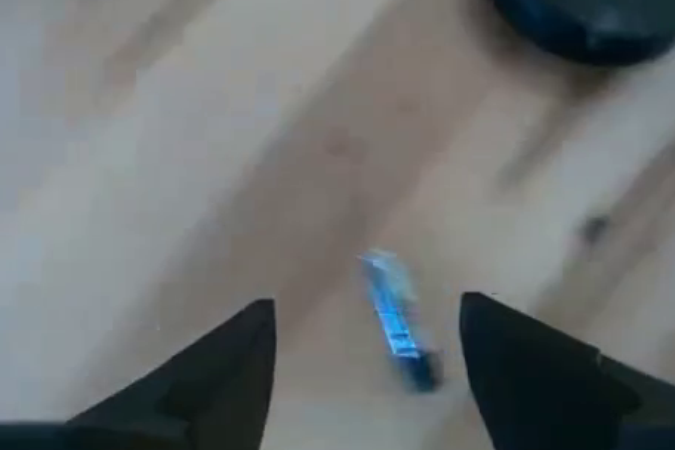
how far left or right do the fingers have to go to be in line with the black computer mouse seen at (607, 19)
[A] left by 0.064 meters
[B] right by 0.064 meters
[B]

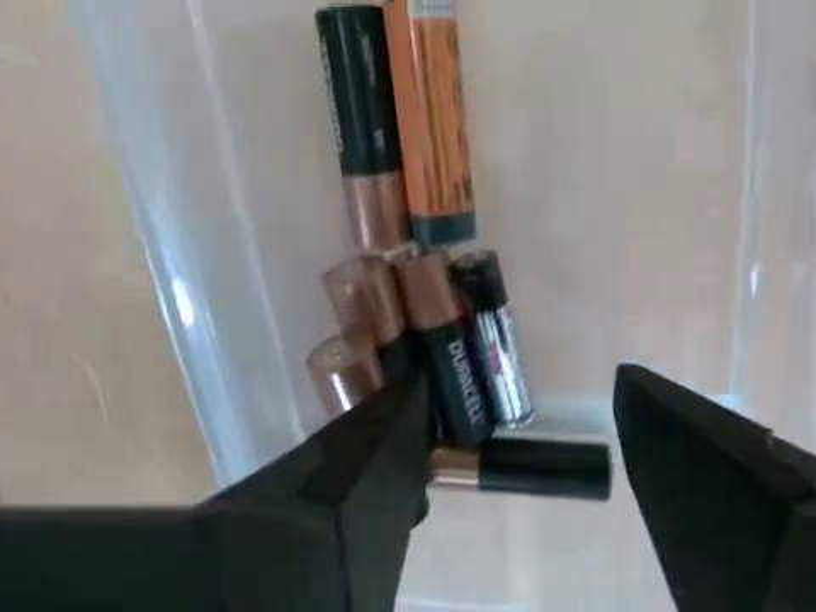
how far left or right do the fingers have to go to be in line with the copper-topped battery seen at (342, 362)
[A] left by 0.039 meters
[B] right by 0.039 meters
[A]

